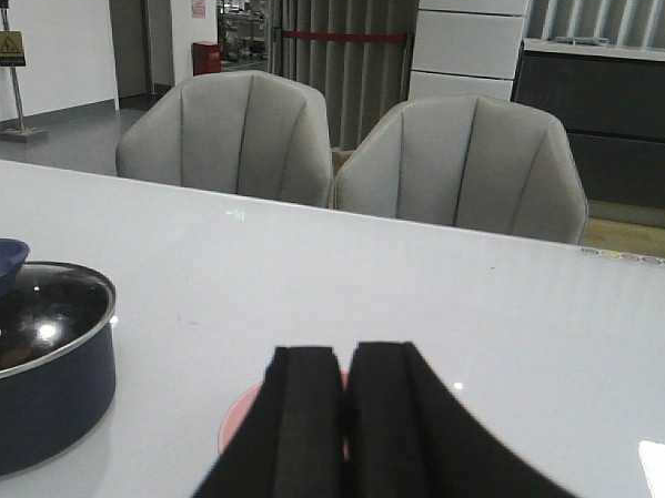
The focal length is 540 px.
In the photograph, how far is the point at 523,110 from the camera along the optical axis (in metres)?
1.117

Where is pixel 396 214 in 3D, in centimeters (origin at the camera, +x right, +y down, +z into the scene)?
(13.9, -7.4, 116.5)

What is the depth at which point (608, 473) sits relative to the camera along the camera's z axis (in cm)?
43.0

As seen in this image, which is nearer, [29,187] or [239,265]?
[239,265]

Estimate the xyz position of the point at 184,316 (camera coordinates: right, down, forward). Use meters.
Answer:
(-0.160, 0.074, 0.596)

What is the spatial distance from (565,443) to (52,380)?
0.398 m

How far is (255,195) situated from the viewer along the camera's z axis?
1.253m

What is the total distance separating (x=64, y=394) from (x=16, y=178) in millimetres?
738

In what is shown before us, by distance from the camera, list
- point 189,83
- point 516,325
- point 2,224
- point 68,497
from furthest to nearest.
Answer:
1. point 189,83
2. point 2,224
3. point 516,325
4. point 68,497

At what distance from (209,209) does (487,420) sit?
1.915ft

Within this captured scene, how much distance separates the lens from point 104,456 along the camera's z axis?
416mm

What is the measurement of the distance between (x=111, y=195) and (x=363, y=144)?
19.80 inches

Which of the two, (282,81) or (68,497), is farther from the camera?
(282,81)

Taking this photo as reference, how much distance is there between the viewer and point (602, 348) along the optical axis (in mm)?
588

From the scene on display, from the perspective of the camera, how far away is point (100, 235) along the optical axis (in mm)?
780

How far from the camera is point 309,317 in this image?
0.608m

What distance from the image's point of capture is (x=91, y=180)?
99.5 cm

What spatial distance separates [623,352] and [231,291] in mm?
441

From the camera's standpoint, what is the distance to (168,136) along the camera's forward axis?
1223 millimetres

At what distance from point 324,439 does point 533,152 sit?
1087mm

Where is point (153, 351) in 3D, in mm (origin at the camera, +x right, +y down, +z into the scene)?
(-175, 100, 539)

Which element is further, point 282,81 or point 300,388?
point 282,81

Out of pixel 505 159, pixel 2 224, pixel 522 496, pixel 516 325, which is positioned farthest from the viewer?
pixel 505 159
